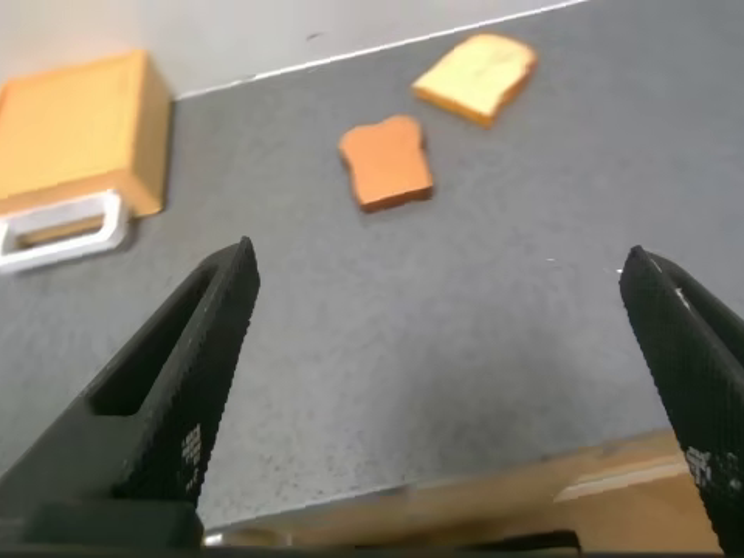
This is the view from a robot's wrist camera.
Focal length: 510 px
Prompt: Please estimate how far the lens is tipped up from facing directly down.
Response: About 32 degrees

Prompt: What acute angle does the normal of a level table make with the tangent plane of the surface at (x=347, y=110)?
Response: About 90 degrees

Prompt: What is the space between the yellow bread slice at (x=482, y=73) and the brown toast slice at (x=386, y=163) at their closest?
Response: About 4.3 cm

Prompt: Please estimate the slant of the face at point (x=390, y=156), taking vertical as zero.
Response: About 88 degrees

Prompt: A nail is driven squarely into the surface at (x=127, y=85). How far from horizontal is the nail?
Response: About 88 degrees

